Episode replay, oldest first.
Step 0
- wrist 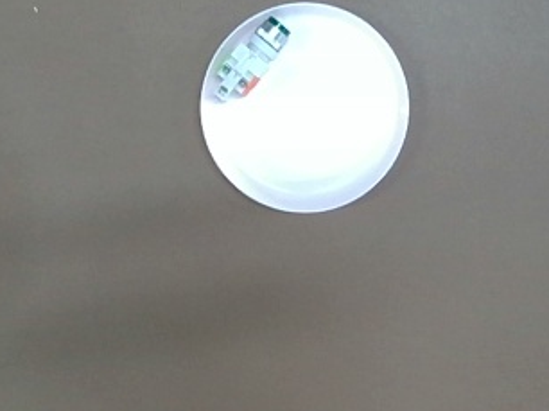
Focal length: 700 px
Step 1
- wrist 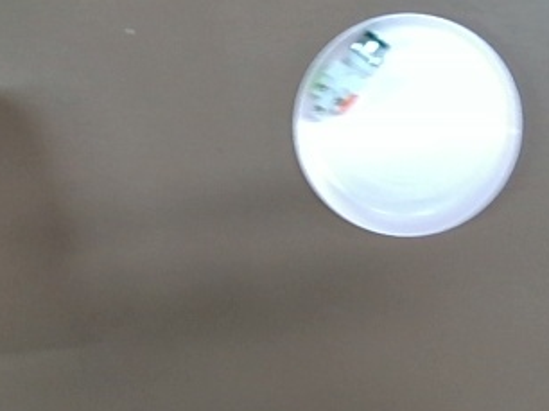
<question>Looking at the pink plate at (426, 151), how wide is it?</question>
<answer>Roughly 190 mm</answer>
